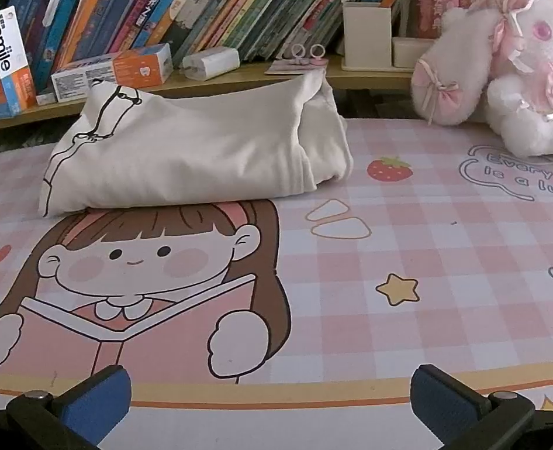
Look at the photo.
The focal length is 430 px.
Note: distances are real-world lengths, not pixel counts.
Measured point to point, the spot at pixel x=494, y=89 and the spot at pixel x=21, y=387 are 42.4 centimetres apart.
Measured point to point, the spot at pixel x=413, y=13 and the spot at pixel x=298, y=8 are 12.9 centimetres apart.
Measured point to point, the spot at pixel x=359, y=366 and the spot at pixel x=363, y=334 are 2.0 centimetres apart.
Relative to the camera, the spot at pixel x=359, y=366 sits at a depth of 20.5 centimetres.
